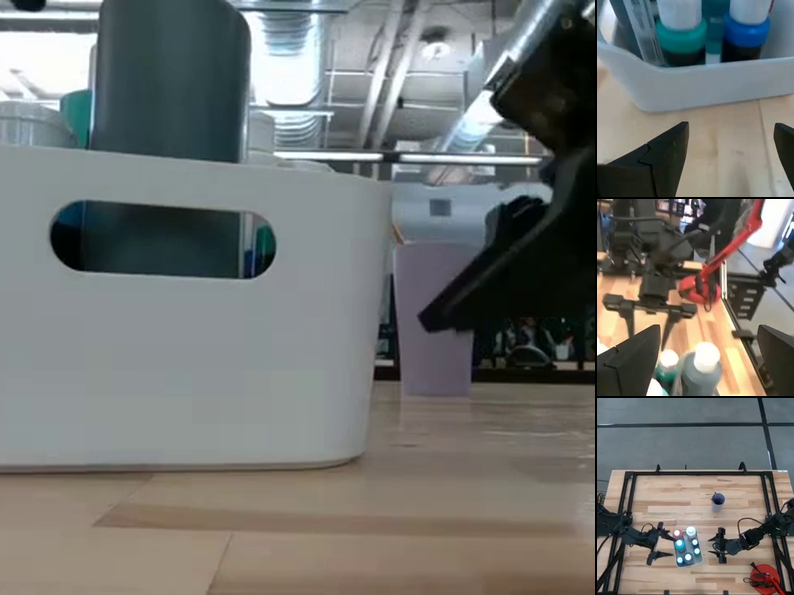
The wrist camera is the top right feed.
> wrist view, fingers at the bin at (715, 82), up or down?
up
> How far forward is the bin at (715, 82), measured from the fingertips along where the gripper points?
0.040 m
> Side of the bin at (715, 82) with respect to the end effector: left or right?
left
